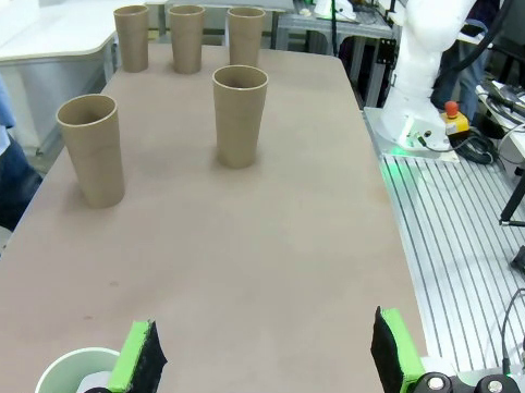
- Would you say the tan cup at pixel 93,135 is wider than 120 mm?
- No.
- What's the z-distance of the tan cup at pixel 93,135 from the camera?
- The depth is 50.4 cm.
